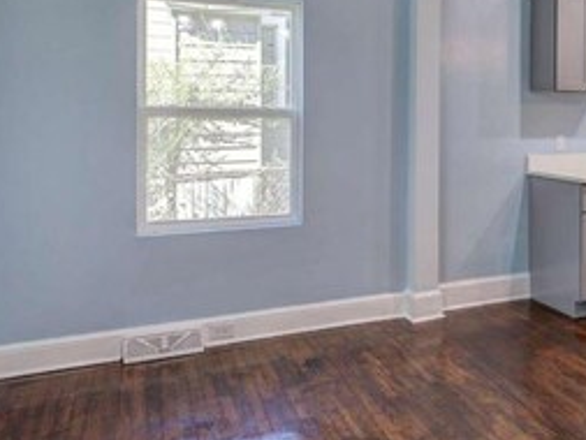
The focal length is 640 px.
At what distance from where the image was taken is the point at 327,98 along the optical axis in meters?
4.11

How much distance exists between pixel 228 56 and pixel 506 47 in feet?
6.36

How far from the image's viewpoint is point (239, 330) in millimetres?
4161

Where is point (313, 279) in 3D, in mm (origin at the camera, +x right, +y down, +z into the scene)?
(166, 358, 4265)

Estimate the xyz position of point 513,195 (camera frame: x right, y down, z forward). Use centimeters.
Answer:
(160, -16, 451)

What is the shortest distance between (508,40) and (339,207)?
5.64 ft

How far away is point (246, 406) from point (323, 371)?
47 cm

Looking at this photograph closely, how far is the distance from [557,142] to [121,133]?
2950mm

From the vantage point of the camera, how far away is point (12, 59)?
3.70 m

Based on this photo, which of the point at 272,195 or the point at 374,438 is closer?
the point at 374,438

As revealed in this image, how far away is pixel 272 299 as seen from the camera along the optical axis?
13.9 ft

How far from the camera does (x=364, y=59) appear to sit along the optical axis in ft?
13.5

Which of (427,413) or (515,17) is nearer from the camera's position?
(427,413)

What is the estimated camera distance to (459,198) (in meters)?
4.40

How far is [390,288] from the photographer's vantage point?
4.40 meters

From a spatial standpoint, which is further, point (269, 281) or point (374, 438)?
point (269, 281)

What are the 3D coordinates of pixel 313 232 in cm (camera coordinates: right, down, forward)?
(16, 7, 421)

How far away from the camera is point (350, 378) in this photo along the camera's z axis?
3500 mm

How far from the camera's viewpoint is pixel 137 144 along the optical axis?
3.90 m

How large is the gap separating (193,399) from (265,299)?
89 cm

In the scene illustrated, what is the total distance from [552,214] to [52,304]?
3.02m
